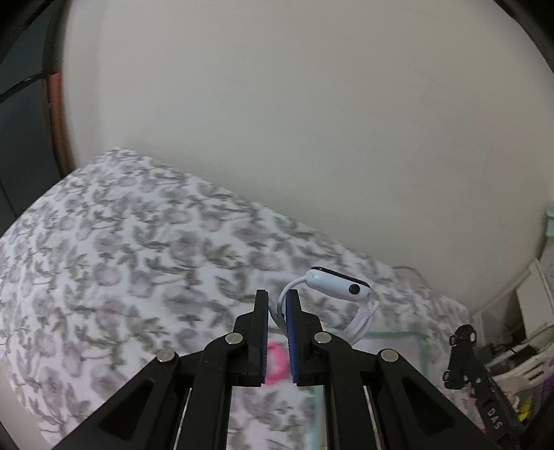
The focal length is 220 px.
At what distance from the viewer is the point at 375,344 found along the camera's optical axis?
322mm

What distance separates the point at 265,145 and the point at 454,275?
0.595 metres

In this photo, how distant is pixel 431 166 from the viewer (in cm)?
34.9

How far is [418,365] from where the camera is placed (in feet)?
0.965

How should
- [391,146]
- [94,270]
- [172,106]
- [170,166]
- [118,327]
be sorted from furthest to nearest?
[170,166] > [172,106] > [391,146] > [94,270] > [118,327]

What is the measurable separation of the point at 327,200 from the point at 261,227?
158 millimetres

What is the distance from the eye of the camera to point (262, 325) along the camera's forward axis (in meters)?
0.084

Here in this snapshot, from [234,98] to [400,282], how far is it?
1.858 feet

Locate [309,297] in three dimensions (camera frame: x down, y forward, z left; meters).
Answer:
(0.127, 0.370, -0.058)

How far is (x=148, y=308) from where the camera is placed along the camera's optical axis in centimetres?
28.2

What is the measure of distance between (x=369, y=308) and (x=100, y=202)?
1.871 ft

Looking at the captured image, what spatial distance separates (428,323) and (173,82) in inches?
33.93

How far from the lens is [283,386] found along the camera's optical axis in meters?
0.252

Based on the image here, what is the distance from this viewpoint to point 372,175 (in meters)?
0.412

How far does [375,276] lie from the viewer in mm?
441

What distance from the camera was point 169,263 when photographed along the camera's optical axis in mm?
350

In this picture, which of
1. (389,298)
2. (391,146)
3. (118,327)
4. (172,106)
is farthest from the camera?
(172,106)

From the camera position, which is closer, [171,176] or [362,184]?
[362,184]

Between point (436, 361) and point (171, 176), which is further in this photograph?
point (171, 176)

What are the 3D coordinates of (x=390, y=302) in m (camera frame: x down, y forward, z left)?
(0.160, 0.400, -0.243)

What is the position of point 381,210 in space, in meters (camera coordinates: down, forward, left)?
(-0.035, 0.442, -0.230)

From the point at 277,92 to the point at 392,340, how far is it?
537 millimetres

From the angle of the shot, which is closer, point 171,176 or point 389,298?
point 389,298
